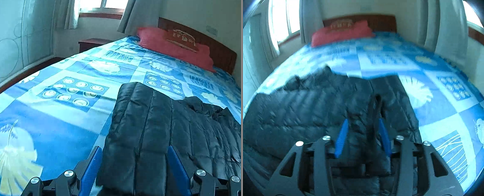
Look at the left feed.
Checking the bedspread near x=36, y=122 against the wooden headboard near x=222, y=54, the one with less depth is the bedspread.
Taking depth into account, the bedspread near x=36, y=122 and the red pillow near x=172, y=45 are 45.3 inches apart.
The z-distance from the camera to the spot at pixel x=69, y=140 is 7.1 inches.
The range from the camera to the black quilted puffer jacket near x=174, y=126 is 7.3 inches.
